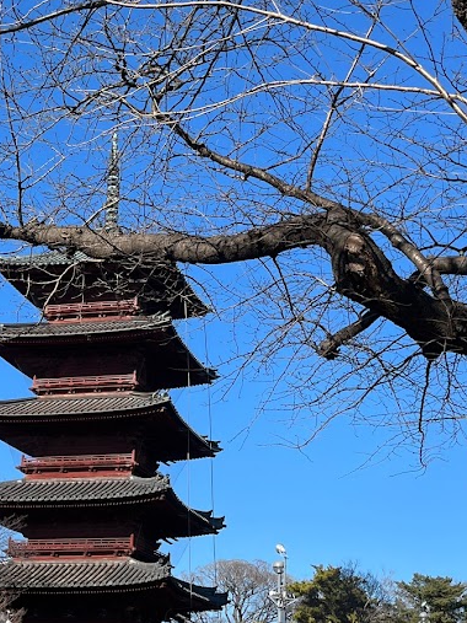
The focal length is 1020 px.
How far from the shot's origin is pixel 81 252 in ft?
20.5

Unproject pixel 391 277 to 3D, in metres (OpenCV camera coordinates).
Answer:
(0.78, -0.17, 5.12)

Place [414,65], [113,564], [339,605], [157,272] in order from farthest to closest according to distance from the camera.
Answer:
[339,605]
[113,564]
[157,272]
[414,65]

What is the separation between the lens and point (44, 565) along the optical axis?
3202 cm

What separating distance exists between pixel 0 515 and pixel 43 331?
619cm

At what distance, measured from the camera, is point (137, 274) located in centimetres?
657

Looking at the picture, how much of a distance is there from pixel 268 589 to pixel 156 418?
28.8 meters

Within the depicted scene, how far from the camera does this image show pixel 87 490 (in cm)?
3202

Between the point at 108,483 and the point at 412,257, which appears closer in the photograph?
the point at 412,257

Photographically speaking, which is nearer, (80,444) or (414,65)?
(414,65)

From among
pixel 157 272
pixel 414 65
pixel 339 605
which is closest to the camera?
pixel 414 65

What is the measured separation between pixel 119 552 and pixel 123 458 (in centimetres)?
294

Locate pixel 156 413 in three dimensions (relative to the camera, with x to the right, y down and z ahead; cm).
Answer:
(-241, 319, 3195)

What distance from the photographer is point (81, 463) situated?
33531mm

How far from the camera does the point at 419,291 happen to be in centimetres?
520

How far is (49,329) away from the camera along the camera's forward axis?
33.4m

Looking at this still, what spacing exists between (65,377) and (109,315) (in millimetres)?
2641

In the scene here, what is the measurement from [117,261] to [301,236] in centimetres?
121

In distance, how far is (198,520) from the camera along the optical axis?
116 ft

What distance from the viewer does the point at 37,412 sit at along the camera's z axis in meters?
33.1

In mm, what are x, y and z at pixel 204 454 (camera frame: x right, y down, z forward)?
(-1044, 5107, 36733)

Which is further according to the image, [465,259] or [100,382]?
[100,382]

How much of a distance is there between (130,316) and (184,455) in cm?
536
